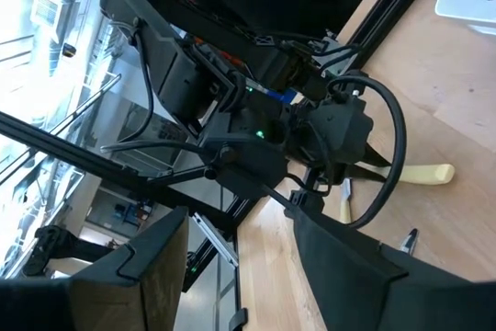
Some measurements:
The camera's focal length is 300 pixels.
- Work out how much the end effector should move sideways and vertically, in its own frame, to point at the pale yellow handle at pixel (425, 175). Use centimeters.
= 21.3 right and 5.9 down
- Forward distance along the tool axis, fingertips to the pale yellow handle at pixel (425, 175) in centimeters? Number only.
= 18.9
